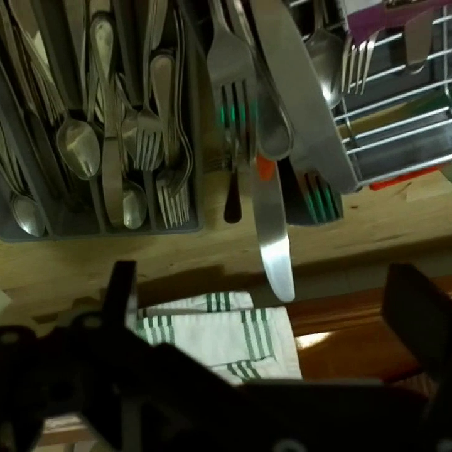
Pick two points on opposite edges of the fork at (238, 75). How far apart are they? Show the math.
Physical span ≈ 2.5 cm
Endpoints: (211, 81), (255, 73)
Apparent span = √((255 - 211)² + (81 - 73)²) = 45 px
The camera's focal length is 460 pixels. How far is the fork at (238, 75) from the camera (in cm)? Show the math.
Depth = focal length × physical span / apparent span = 460 × 2.5 / 45 = 25.6 cm
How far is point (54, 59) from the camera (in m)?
0.398
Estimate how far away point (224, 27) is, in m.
0.261
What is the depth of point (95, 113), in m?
0.473
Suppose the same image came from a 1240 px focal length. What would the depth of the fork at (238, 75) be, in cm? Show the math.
Depth = focal length × physical span / apparent span = 1240 × 2.5 / 45 = 68.9 cm
